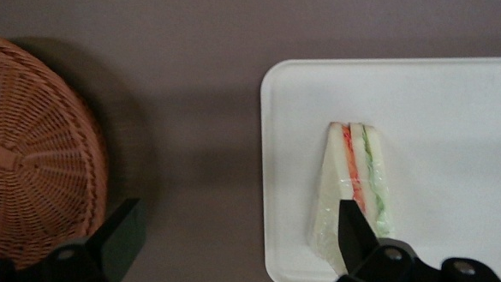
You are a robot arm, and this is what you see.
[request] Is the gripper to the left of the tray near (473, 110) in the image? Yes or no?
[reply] yes
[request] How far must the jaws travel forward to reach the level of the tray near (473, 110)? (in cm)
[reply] around 17.1 centimetres
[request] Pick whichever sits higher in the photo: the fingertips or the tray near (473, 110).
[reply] the tray near (473, 110)
